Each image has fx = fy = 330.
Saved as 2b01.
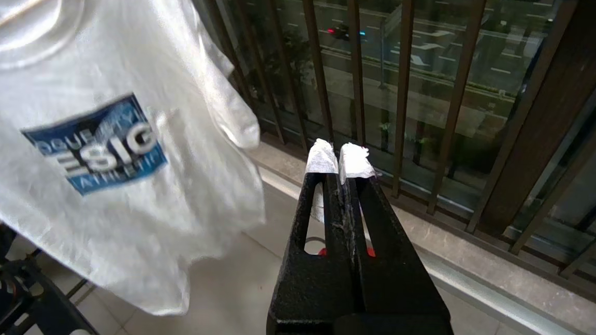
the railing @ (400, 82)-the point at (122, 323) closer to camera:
The railing @ (400, 82)
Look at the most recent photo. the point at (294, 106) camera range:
1161 millimeters
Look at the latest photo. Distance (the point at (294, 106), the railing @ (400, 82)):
443 millimeters
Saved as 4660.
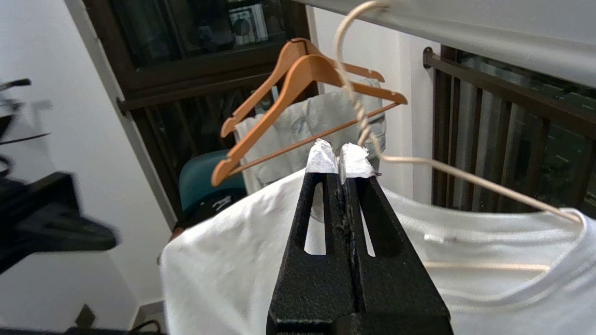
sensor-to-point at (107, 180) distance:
1489 millimeters
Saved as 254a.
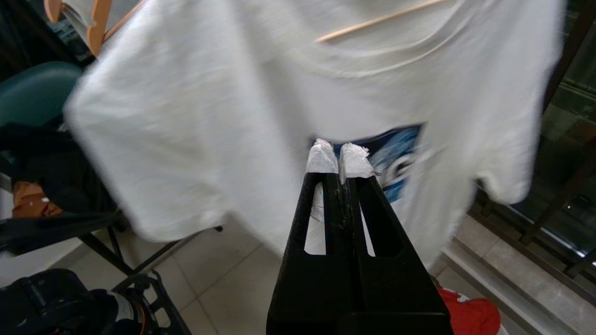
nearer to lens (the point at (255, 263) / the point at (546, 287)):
The point at (546, 287)
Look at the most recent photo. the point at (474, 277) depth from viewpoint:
1102 millimeters
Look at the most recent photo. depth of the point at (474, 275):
1092 millimeters
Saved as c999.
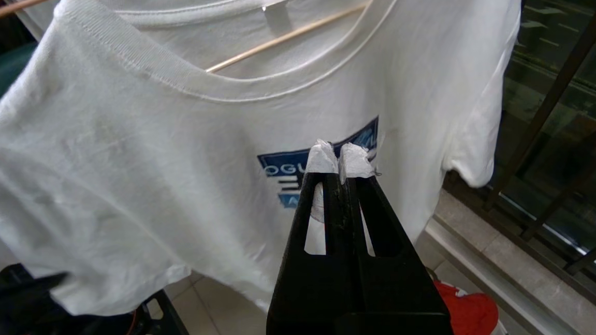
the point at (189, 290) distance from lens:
1357 millimeters
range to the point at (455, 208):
1056 millimeters
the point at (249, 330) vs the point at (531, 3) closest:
The point at (531, 3)
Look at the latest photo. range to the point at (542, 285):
871 millimeters
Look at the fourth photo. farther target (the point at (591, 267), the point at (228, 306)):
The point at (228, 306)
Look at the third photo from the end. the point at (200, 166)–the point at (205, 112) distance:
250 millimeters
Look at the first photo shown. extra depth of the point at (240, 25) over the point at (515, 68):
444 millimeters
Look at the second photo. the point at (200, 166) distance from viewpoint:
1448 millimeters
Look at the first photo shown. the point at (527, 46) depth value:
574 millimeters
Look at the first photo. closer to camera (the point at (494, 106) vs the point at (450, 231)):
The point at (494, 106)
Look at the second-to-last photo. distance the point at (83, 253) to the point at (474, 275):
1707 millimeters
